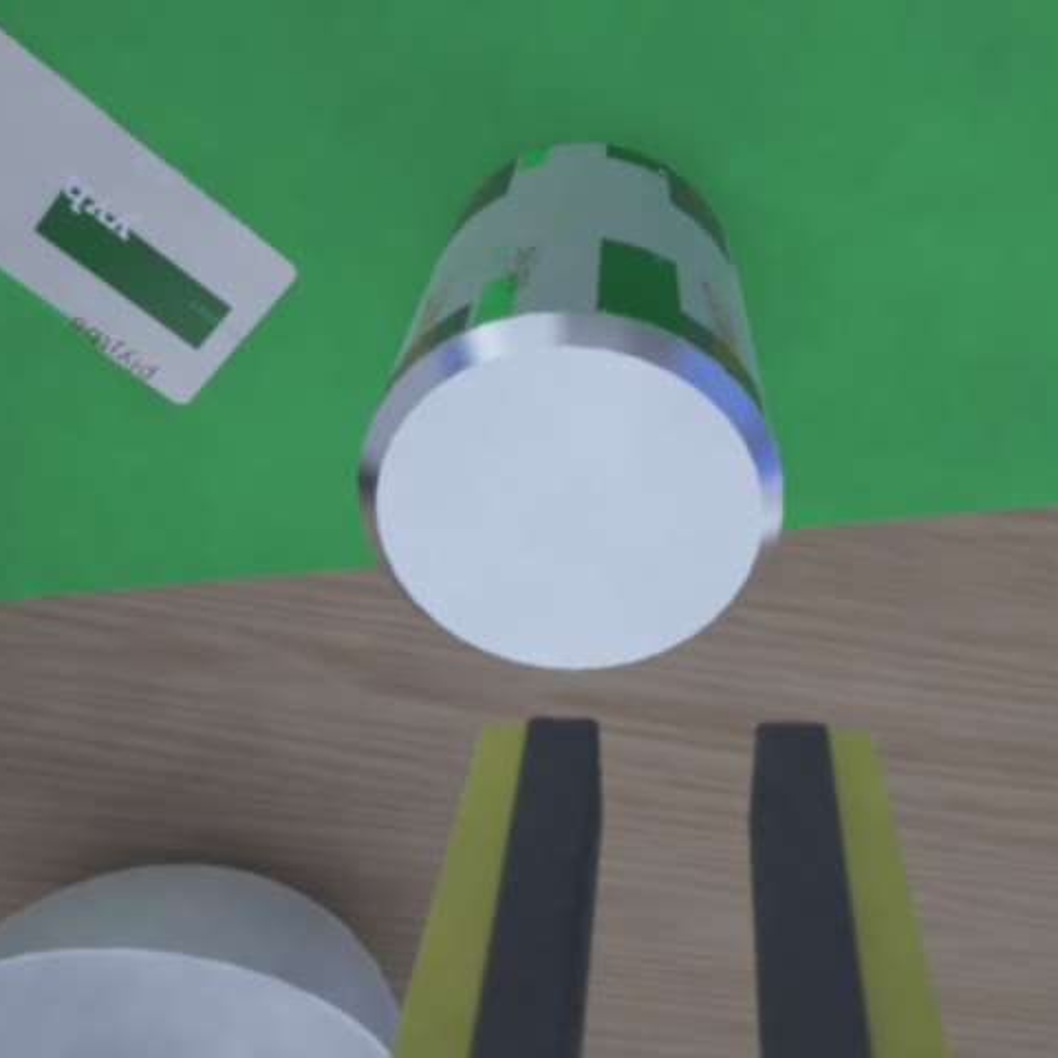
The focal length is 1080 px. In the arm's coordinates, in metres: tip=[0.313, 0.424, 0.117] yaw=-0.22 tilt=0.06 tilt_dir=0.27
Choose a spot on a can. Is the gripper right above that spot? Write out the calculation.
Can: pixel (576, 422)
Spot straight below the gripper: (655, 355)
Error right in the image ≈ -0.013 m
Error up in the image ≈ -0.011 m
Image right, in the arm's axes = (cos(yaw), sin(yaw)) = (cos(-0.22), sin(-0.22)) = (0.976, -0.218)
Image up, in the arm's axes = (-sin(yaw), cos(yaw)) = (0.218, 0.976)
Move = error right · image right + error up · image up = -0.013 · (0.976, -0.218) + (-0.011) · (0.218, 0.976) = (-0.015, -0.008) m
New position = tip + move = (0.313, 0.424) + (-0.015, -0.008) = (0.298, 0.416) m
Length of the move = √((-0.015)² + (-0.008)²) = 0.017 m
Lined up (within 0.02 m)? 0.017 < 0.02, so yes
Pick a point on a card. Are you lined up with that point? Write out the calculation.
Card: pixel (73, 210)
Spot straight below the gripper: (655, 355)
Error right in the image ≈ -0.139 m
Error up in the image ≈ -0.011 m (measured in the arm's xy plane; from this camera angle, the point appears above the landing spot)
Image right, in the arm's axes = (cos(yaw), sin(yaw)) = (cos(-0.22), sin(-0.22)) = (0.976, -0.218)
Image up, in the arm's axes = (-sin(yaw), cos(yaw)) = (0.218, 0.976)
Move = error right · image right + error up · image up = -0.139 · (0.976, -0.218) + (-0.011) · (0.218, 0.976) = (-0.138, 0.020) m
New position = tip + move = (0.313, 0.424) + (-0.138, 0.020) = (0.175, 0.444) m
Length of the move = √((-0.138)² + 0.020²) = 0.139 m
Lined up (within 0.02 m)? 0.139 ≥ 0.02, so no
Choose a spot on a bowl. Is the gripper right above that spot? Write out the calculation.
Bowl: pixel (153, 988)
Spot straight below the gripper: (655, 355)
Error right in the image ≈ -0.198 m
Error up in the image ≈ -0.320 m
Image right, in the arm's axes = (cos(yaw), sin(yaw)) = (cos(-0.22), sin(-0.22)) = (0.976, -0.218)
Image up, in the arm's axes = (-sin(yaw), cos(yaw)) = (0.218, 0.976)
Move = error right · image right + error up · image up = -0.198 · (0.976, -0.218) + (-0.320) · (0.218, 0.976) = (-0.263, -0.269) m
New position = tip + move = (0.313, 0.424) + (-0.263, -0.269) = (0.050, 0.155) m
Length of the move = √((-0.263)² + (-0.269)²) = 0.376 m
Lined up (within 0.02 m)? 0.376 ≥ 0.02, so no
